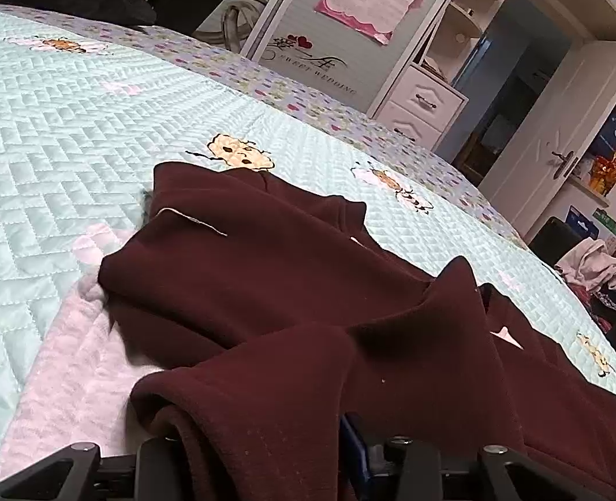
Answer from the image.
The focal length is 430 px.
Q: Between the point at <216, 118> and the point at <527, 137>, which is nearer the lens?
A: the point at <216, 118>
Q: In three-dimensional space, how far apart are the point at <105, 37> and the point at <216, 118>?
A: 491 mm
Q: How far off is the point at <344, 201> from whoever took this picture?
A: 353 mm
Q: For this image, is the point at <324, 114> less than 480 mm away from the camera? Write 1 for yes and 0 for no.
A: 0
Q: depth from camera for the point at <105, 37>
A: 768 mm
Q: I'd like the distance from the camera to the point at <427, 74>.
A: 2193 mm
